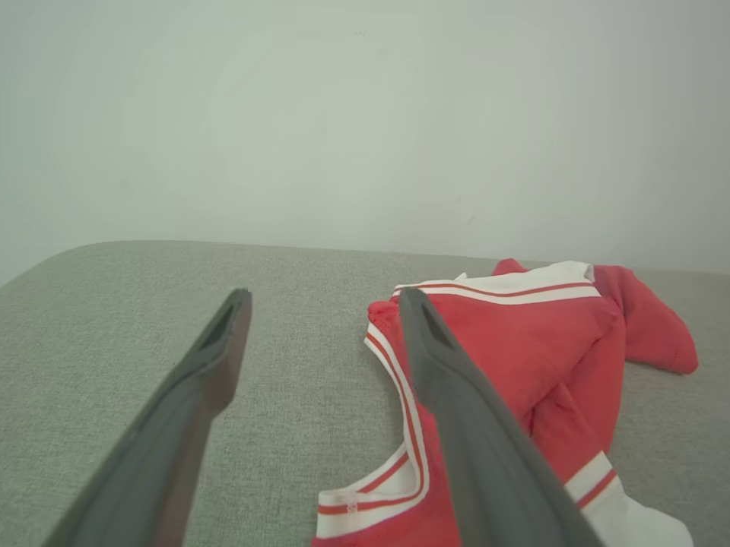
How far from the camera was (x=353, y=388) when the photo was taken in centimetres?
25.2

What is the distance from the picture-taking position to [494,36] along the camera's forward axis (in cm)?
54.9

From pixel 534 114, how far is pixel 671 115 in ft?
0.741

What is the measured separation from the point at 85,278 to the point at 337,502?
349 millimetres

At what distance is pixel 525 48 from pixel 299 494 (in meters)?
0.637

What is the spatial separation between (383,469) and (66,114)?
67.1cm

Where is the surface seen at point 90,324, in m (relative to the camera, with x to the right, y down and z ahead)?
(-0.232, 0.043, 0.281)

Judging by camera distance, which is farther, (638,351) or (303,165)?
(303,165)

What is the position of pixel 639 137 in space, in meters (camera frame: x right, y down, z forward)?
(0.438, -0.219, 0.631)

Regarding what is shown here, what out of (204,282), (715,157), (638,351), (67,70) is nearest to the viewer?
(638,351)

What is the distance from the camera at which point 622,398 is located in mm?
278

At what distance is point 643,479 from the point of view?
0.225 metres

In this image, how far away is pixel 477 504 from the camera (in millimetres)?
64

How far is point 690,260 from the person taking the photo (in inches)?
29.11

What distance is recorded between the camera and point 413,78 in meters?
0.559

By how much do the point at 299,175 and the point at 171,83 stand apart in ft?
0.760

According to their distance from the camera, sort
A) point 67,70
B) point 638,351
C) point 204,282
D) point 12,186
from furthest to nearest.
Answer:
point 12,186, point 67,70, point 204,282, point 638,351

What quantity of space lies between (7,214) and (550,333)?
0.823 meters

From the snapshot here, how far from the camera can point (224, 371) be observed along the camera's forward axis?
7.8 cm

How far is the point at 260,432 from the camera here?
213 mm

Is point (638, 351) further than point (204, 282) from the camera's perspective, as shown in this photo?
No

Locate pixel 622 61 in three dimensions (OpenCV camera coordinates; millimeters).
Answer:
(381, -316, 581)

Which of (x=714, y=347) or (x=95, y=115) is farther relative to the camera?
(x=95, y=115)
